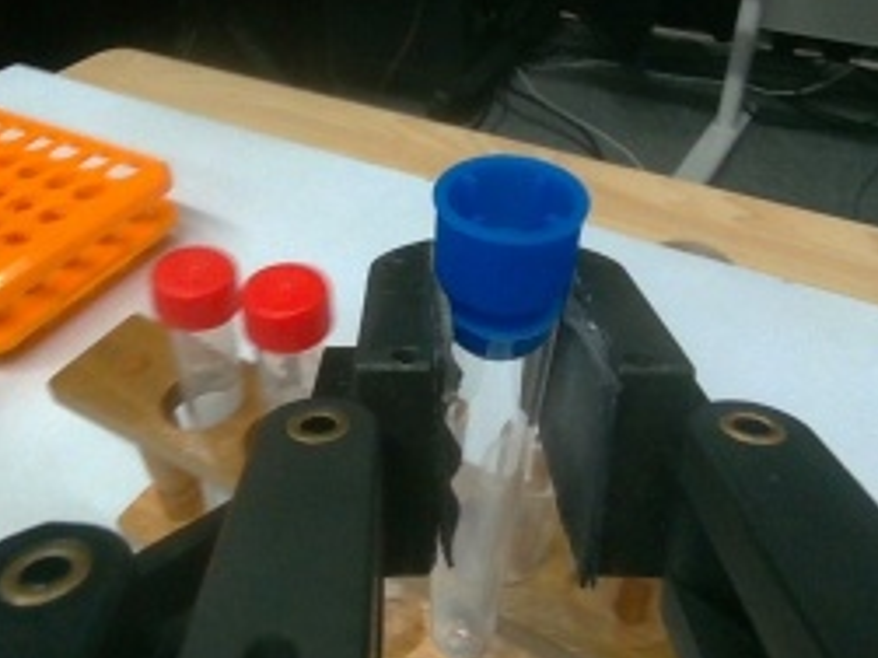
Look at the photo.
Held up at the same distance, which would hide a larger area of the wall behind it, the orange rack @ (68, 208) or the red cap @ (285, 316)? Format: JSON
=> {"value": "the orange rack"}
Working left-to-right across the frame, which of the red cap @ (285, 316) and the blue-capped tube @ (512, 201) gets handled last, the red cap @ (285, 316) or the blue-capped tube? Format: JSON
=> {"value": "the blue-capped tube"}
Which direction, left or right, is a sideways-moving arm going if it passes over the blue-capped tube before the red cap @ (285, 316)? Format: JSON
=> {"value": "left"}
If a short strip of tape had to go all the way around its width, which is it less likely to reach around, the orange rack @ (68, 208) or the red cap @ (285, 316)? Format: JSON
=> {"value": "the orange rack"}
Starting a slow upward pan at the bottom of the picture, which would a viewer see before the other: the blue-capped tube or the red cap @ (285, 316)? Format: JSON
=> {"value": "the red cap"}
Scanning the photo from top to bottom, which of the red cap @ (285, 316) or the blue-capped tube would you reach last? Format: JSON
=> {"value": "the red cap"}
